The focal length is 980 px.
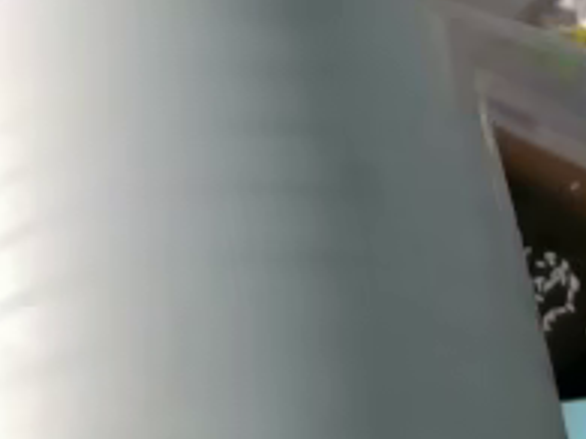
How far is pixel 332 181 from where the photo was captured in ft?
0.28

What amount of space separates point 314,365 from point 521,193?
0.53 metres

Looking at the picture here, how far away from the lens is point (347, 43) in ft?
0.31

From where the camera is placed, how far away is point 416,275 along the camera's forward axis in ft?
0.28

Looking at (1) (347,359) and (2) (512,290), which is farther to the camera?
(2) (512,290)

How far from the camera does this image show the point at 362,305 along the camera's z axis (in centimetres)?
7.9

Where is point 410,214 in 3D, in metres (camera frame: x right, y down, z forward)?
(0.010, 0.000, 0.088)

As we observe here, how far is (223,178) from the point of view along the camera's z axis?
0.270ft

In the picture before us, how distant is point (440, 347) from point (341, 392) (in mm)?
12

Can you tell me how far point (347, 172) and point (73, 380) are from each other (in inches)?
1.17

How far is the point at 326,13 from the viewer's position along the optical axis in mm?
97

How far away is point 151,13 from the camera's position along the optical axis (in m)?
0.09

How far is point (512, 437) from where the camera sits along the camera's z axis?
8.3 centimetres

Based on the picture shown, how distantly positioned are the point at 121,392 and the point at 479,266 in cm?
3.7

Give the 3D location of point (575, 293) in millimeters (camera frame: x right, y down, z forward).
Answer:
(140, 38, 501)

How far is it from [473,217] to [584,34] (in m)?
0.46

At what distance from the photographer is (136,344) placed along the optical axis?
74 millimetres

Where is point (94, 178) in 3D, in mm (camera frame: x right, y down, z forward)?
(-17, -3, 83)
